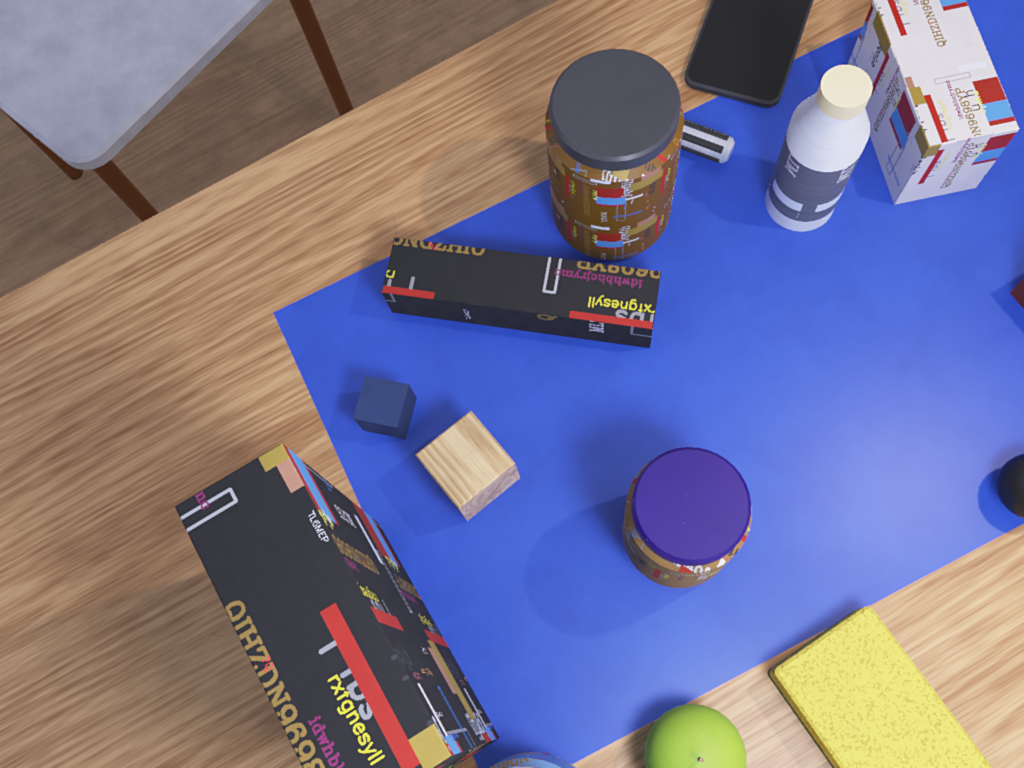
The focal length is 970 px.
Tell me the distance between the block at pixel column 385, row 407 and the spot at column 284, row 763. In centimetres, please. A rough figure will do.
24
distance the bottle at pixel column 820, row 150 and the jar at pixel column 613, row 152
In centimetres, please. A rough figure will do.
14
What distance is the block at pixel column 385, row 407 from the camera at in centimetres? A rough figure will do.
66
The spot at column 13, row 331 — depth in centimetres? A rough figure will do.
74
